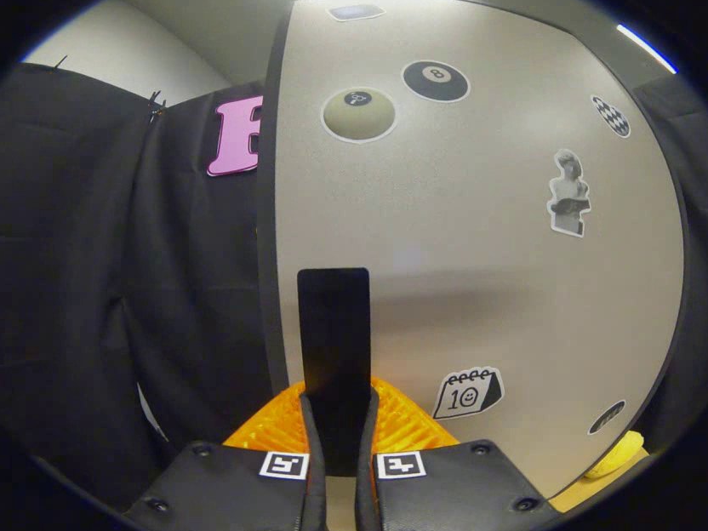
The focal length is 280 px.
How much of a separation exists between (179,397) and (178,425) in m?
0.173

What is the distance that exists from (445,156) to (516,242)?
0.069 m

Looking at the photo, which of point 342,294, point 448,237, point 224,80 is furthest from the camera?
point 224,80

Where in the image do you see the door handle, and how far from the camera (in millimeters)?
(334, 351), 111 millimeters

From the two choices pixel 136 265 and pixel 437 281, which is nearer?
pixel 437 281

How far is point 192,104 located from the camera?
0.749 m

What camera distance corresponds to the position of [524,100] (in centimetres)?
13.3

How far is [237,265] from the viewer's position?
2.379 feet

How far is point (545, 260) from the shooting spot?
13.3 cm

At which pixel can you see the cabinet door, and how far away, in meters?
(475, 275), 0.137 meters

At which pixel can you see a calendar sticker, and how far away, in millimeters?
(468,392), 137 millimeters

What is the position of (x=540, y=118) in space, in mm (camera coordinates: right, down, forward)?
(135, -117, 132)

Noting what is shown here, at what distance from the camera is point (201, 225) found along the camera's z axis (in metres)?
0.726

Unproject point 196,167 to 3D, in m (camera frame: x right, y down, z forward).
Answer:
(-0.517, -0.372, 0.742)

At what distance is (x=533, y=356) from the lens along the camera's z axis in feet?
0.441

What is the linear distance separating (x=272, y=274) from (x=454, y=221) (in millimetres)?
103

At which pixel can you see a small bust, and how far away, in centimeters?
[568,205], 13.0 centimeters

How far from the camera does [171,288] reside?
27.90 inches

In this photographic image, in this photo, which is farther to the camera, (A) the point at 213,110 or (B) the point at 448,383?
(A) the point at 213,110

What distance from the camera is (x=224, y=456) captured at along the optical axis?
0.188 ft

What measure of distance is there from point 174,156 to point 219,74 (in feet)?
5.454
